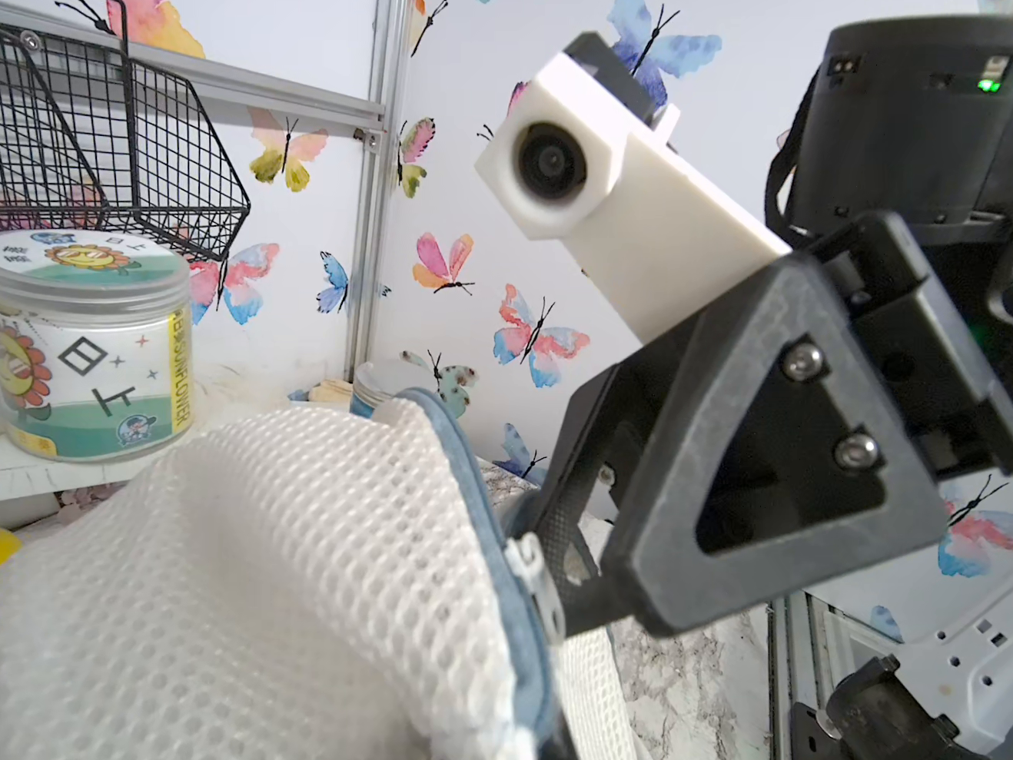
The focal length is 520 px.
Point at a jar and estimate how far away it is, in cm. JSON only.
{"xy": [82, 297], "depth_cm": 22.4}
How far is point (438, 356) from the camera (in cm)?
83.1
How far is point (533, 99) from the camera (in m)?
0.116
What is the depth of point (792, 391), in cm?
10.3
